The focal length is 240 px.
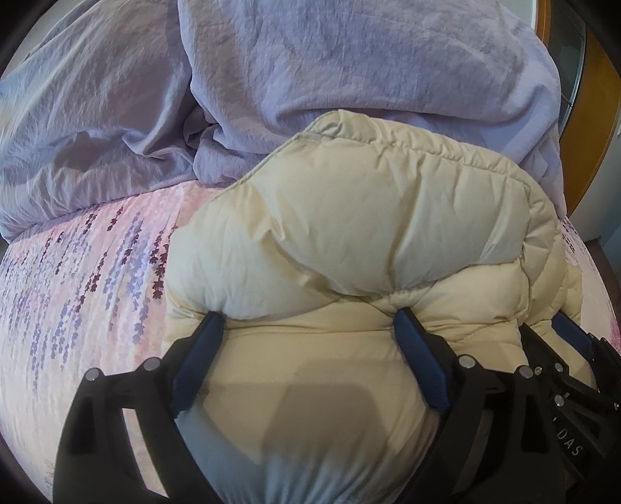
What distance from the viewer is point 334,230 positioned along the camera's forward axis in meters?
0.085

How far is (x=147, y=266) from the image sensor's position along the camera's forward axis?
6.57 inches

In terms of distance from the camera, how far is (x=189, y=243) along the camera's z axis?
3.86 inches

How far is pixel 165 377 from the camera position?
0.064 meters

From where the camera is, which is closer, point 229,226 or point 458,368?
point 458,368

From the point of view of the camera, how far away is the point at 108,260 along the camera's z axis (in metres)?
0.170

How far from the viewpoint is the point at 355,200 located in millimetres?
82

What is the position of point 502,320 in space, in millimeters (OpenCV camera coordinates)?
(95, 33, 86)

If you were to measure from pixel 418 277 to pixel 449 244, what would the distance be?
0.065ft

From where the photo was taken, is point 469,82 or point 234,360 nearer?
point 234,360

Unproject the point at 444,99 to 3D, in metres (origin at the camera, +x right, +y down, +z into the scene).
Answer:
(0.126, -0.145, 0.162)

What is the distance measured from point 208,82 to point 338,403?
0.788 ft

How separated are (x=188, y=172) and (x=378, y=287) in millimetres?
238

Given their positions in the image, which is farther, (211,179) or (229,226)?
(211,179)

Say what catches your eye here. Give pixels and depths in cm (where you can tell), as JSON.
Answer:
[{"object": "cream puffer jacket", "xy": [349, 232], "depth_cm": 8.5}, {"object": "bed sheet", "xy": [78, 291]}, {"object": "crumpled lilac duvet", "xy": [310, 78], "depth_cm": 16.0}]

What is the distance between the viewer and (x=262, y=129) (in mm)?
191

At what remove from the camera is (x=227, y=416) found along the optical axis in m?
0.074

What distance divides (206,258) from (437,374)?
101mm
